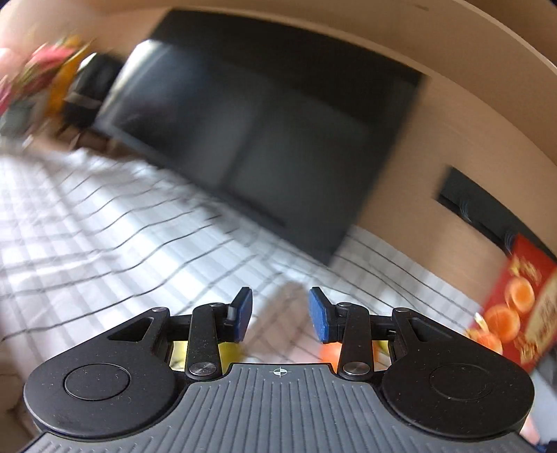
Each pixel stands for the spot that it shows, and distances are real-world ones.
Query: Distance, the point at [162, 320] to the point at [373, 70]?
Result: Just about 521 mm.
Query: distance from camera to the point at [131, 354]?
Result: I'd say 61 mm.
Query: Measure how much further back the point at [242, 17] is relative to the point at [162, 320].
Result: by 404 mm
Query: Work out how far the point at [483, 185] is from the camera's viewpoint.
Result: 454 mm, roughly.
